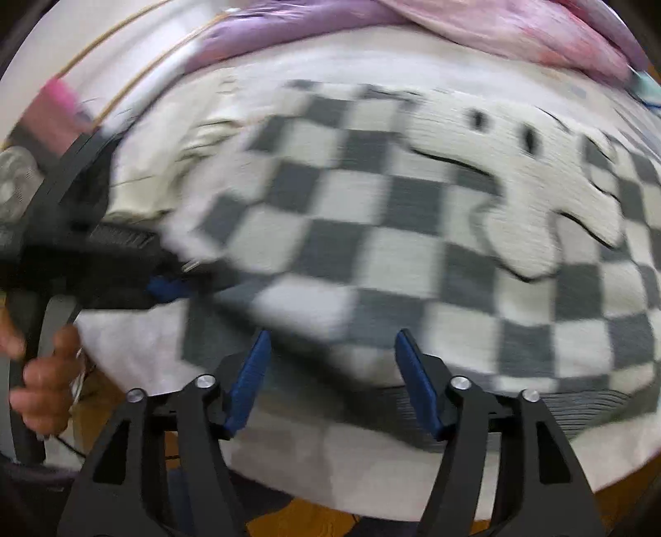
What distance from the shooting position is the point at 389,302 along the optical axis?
17.1cm

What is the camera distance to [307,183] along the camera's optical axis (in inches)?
8.86

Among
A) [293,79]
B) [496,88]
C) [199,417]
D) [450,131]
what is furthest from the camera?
[293,79]

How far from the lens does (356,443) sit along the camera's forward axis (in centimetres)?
16.8

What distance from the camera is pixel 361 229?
0.197m

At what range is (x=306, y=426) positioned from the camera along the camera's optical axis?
0.181 m

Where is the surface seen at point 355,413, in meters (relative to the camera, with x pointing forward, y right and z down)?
(0.170, 0.020, 0.110)

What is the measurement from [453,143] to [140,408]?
262mm

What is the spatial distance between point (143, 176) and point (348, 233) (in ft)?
1.270

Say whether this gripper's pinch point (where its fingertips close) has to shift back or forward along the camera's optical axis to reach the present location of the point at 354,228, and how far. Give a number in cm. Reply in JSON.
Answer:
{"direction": "forward", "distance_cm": 7.0}

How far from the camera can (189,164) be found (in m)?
0.353

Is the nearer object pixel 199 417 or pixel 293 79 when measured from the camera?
pixel 199 417

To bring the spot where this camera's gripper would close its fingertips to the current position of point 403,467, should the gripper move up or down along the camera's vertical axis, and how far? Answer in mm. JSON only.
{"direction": "down", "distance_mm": 124}

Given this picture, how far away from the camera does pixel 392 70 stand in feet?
1.133

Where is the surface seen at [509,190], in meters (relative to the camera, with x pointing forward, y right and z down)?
(0.163, 0.148, -0.064)

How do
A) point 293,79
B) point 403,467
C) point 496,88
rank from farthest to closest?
point 293,79 → point 496,88 → point 403,467

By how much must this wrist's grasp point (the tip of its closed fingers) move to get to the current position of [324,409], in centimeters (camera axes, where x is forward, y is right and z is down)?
(5.1, -0.5, 7.6)

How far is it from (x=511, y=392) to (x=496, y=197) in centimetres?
15.1

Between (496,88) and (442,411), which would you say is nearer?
(442,411)

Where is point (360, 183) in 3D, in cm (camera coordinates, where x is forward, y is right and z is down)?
(20.9, 2.7, -7.3)

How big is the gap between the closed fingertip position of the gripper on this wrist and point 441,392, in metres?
0.067

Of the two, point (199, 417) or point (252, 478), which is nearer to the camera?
point (199, 417)

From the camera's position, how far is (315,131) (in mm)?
234

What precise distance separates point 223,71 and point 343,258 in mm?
487

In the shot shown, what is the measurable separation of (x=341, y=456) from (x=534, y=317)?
19.1cm

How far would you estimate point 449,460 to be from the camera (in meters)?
0.045

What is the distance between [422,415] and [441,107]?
0.812 feet
